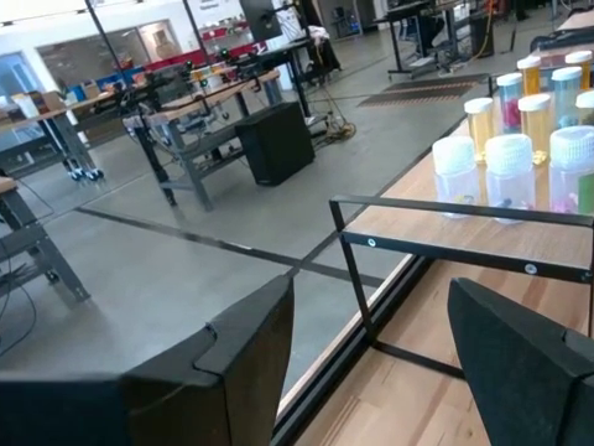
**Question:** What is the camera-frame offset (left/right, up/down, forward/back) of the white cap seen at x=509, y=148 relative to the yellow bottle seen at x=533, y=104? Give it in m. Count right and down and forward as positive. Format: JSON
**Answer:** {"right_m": -0.050, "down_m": 0.051, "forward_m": -0.067}

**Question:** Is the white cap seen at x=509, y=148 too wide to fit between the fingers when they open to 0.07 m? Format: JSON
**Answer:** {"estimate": false}

